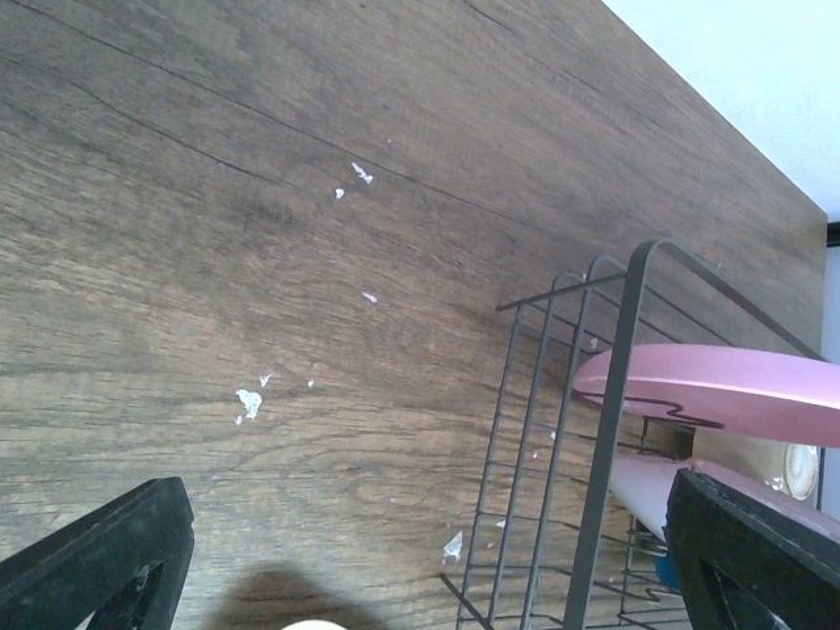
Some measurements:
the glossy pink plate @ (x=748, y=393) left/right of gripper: right
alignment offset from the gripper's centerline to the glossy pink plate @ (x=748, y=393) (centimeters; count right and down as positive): 15.3, 6.2
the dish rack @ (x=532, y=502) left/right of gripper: right
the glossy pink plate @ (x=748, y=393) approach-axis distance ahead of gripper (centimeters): 13.3
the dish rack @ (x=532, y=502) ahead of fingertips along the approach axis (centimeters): 20.7
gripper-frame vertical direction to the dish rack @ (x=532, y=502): down
